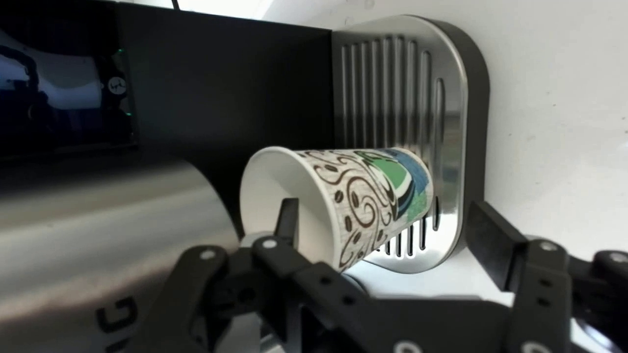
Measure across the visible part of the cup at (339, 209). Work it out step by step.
Physical size ≈ 12.8 cm
Edges: (239, 208), (426, 210)
Size in pixels = √((426 − 239)² + (210 − 208)²) = 187 px
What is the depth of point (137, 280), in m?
0.12
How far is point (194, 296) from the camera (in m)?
0.09
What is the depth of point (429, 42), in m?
0.24
